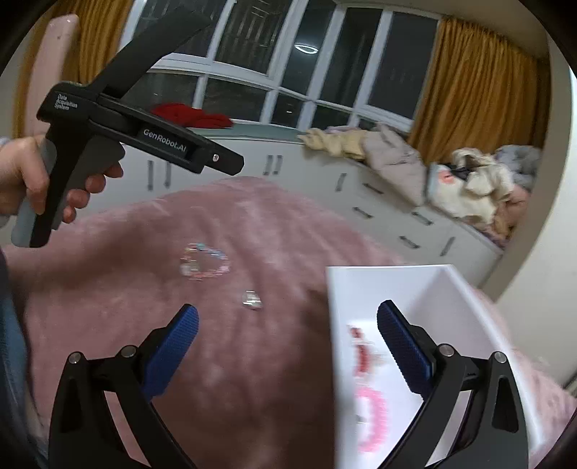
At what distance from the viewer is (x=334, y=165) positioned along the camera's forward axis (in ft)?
4.582

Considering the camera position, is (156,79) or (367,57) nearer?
(156,79)

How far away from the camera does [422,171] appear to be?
1078 millimetres

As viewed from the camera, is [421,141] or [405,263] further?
[421,141]

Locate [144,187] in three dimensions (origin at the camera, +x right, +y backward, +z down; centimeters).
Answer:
(-62.3, -79.0, -22.5)

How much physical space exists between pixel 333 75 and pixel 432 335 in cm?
238.7

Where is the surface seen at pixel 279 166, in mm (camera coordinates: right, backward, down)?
(-58, -1346, -460)

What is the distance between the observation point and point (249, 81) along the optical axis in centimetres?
141.9

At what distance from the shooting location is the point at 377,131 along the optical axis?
1295 mm

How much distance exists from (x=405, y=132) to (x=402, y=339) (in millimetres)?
1913

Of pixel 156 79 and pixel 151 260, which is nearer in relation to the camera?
pixel 151 260

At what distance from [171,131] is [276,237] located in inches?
11.72

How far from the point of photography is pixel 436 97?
112.5 cm

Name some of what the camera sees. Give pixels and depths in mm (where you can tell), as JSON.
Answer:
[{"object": "white box", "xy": [397, 276], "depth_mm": 271}, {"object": "pink bracelet", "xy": [373, 419]}, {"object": "red bracelet", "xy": [361, 355]}]

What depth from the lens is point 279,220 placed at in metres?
0.433

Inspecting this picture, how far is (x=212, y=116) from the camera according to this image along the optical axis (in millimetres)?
1038

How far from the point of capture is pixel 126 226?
0.326 metres

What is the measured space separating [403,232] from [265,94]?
157.8 centimetres
